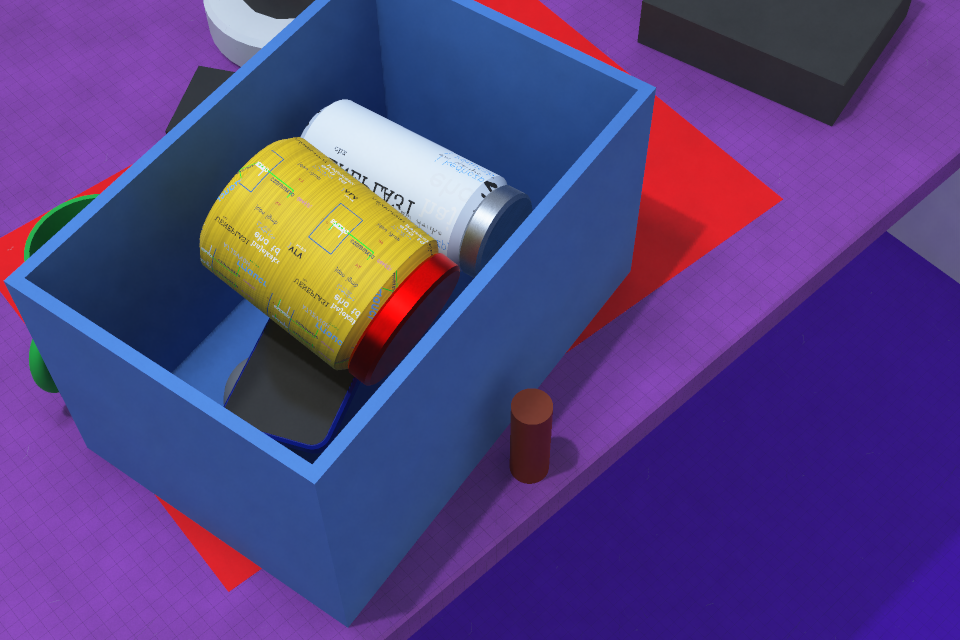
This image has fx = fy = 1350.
Depth reading at the cylinder @ column 530, row 435, in cm?
=> about 75cm
Which is the more faraway one, the spot at column 128, row 83 or the jar @ column 423, row 182?
=> the spot at column 128, row 83
What depth does the camera see the spot at column 481, row 299 at, in cm?
=> about 68cm
Give me the depth of the spot at column 227, row 72. Measure in cm.
=> about 96cm
Give me the depth of the spot at column 240, row 497. Measure in cm.
=> about 70cm
The spot at column 723, row 6 — depth, in cm?
=> about 97cm
Estimate how far from the lens the spot at column 475, row 154 is. Measure in cm.
=> about 89cm
How far away does the spot at column 890, row 283 sit from the point where this was shot, in cm?
=> about 200cm
